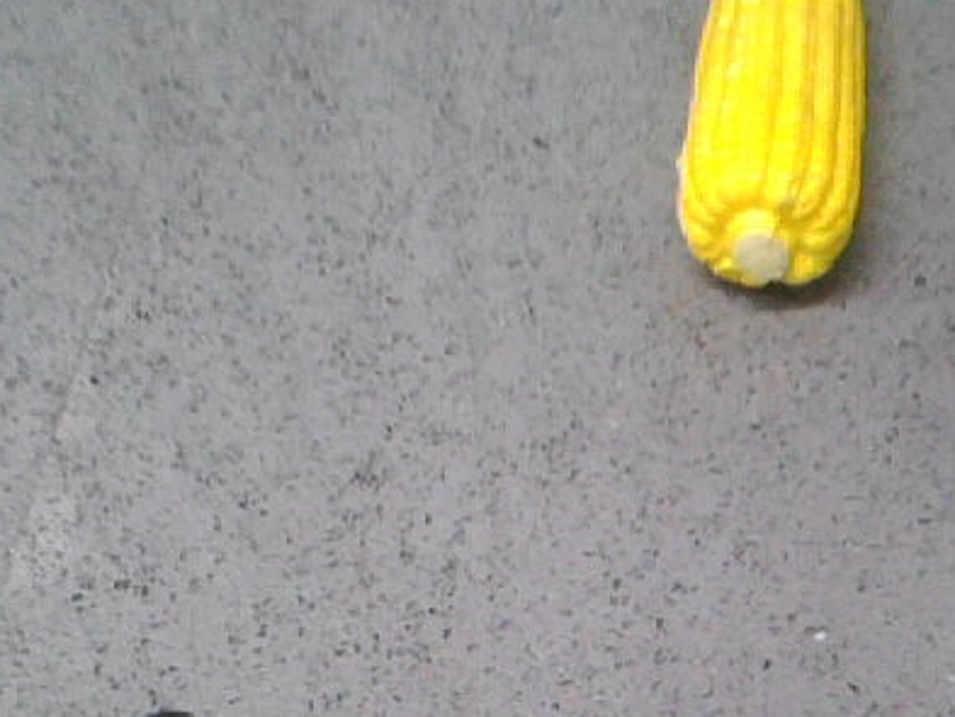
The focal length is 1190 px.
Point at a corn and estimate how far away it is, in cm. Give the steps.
Location: (776, 120)
Opposite edges: (693, 97), (863, 97)
Size in the image = 863 − 693 = 170 px
Real size ≈ 4.8 cm
Distance from the camera = focal length × real size / size in the image = 1190 × 4.8 / 170 = 33.6 cm
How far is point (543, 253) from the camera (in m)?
0.356
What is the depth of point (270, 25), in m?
0.414
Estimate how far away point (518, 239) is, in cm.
35.9
